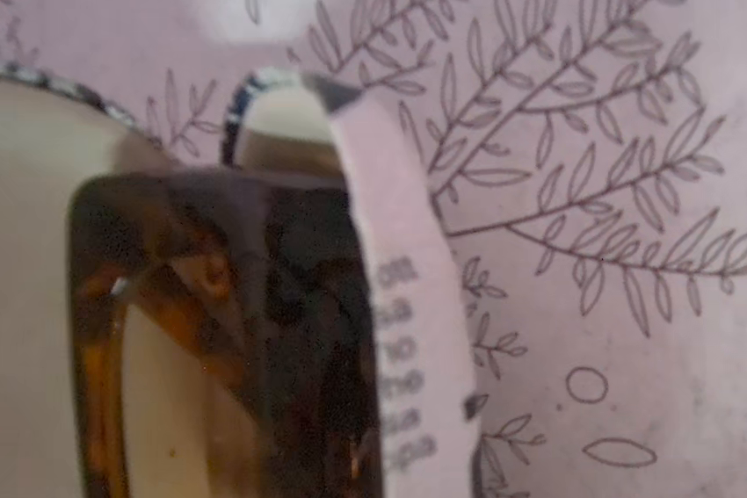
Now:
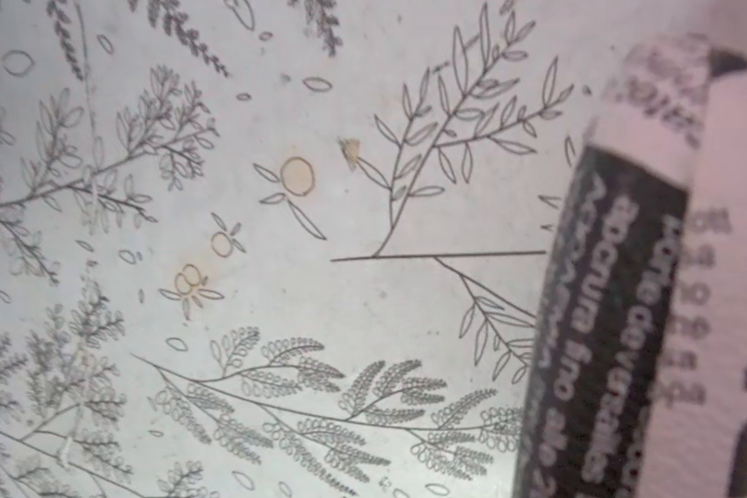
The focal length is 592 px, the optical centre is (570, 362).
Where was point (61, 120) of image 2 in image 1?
out of view
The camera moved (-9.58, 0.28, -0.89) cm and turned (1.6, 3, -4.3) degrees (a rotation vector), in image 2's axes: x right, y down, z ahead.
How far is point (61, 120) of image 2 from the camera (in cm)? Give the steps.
Match in image 1: out of view, so can't triangulate
Depth by eye ≈ 14.9 cm
